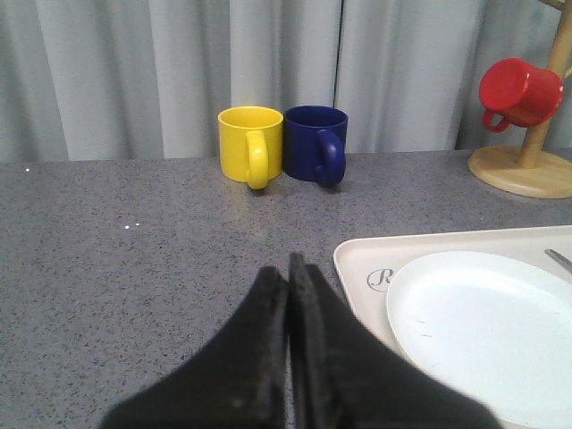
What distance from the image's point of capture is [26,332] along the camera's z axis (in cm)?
36.3

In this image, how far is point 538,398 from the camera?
316mm

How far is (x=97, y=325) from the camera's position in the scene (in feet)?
1.217

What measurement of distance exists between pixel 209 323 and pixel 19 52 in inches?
19.28

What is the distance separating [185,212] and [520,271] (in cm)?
36.5

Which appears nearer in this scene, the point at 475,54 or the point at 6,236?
the point at 6,236

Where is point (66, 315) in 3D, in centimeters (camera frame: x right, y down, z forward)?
(-18.9, 10.4, 38.0)

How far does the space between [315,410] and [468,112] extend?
2.322 feet

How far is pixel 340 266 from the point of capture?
440mm

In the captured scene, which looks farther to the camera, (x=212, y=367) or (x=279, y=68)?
(x=279, y=68)

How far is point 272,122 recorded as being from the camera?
616mm

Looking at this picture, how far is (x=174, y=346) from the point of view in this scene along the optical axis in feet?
1.159

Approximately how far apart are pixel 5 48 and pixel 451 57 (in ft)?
2.029

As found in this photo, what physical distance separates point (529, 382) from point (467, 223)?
221 millimetres

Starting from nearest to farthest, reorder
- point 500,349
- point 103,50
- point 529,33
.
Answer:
point 500,349
point 103,50
point 529,33

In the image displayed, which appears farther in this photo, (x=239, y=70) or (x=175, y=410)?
(x=239, y=70)

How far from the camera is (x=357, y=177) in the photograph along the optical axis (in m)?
0.622

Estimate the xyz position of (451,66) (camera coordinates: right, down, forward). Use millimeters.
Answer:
(237, -184, 635)

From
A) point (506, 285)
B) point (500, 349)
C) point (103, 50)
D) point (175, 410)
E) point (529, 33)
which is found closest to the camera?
point (175, 410)

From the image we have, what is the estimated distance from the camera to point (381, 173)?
0.631 m

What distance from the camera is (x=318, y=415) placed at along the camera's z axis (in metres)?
0.073

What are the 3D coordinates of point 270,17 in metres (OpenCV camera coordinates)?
(-0.022, -0.236, 0.586)

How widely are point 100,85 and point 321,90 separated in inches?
12.13
